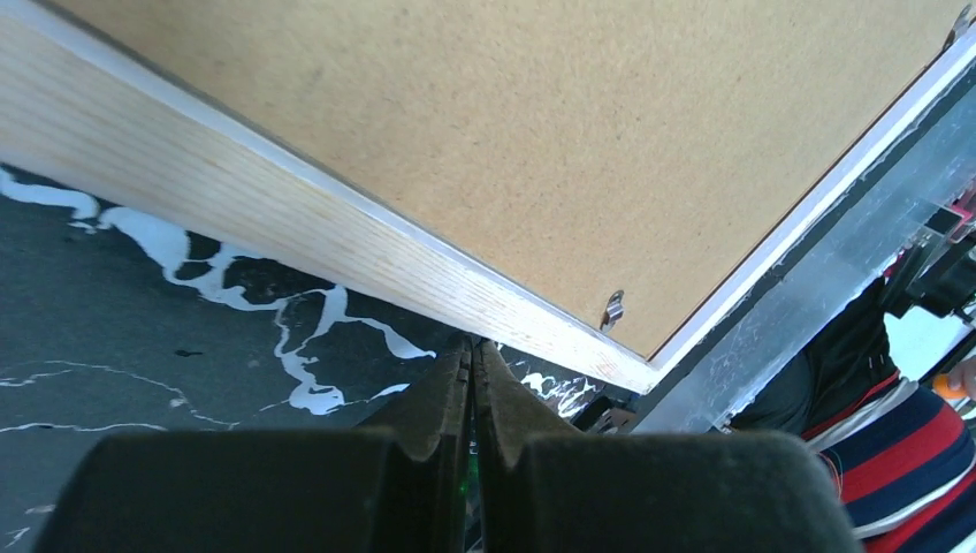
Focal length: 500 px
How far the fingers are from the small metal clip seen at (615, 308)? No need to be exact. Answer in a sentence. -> The small metal clip seen at (615, 308) is 92 millimetres away.
